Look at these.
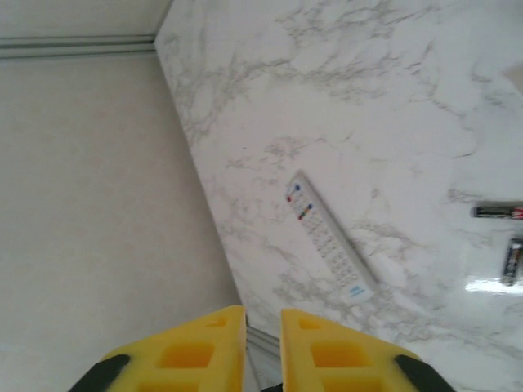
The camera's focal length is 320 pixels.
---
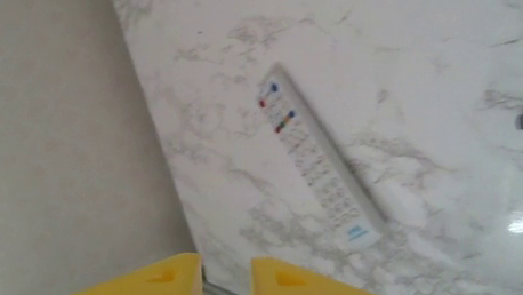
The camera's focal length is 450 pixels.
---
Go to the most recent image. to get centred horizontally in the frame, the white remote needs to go left.
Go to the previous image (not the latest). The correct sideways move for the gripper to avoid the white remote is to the left.
